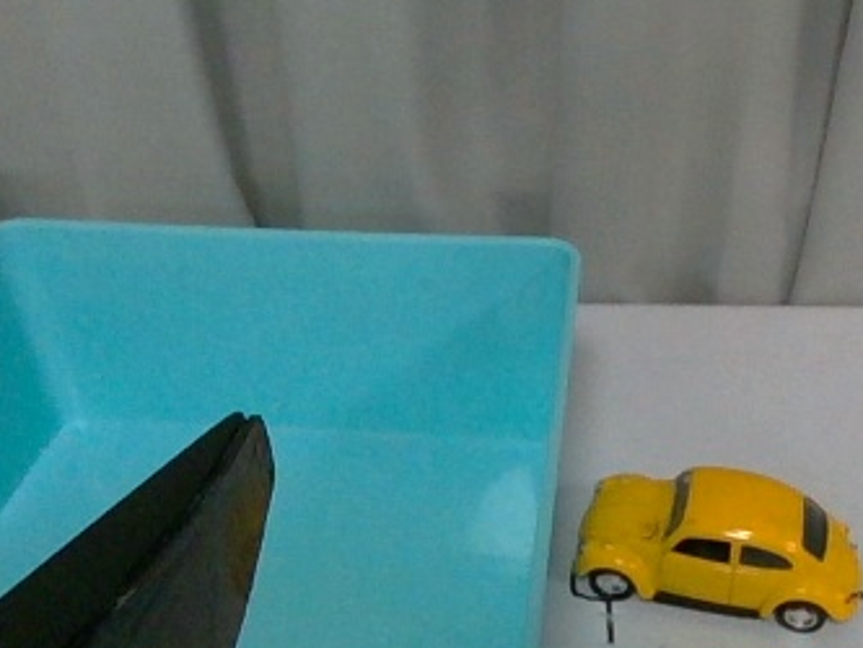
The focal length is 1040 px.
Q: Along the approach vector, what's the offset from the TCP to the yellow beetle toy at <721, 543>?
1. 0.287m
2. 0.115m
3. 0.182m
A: 3. 0.182m
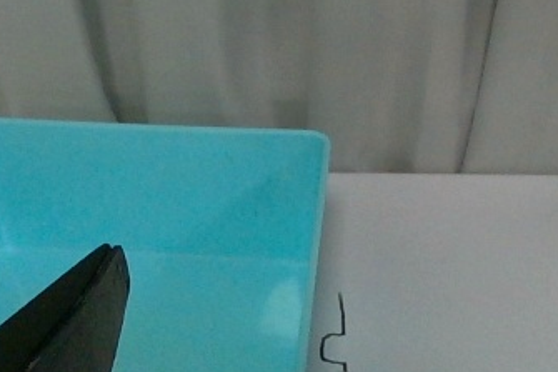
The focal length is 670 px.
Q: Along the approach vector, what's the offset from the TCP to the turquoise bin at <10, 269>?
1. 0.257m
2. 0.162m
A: 1. 0.257m
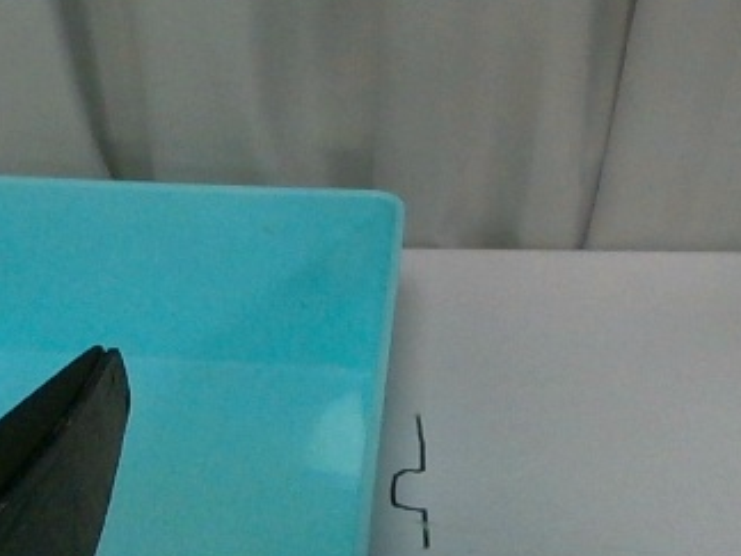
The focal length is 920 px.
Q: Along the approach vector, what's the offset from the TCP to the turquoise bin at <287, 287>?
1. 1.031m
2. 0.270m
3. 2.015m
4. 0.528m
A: 2. 0.270m
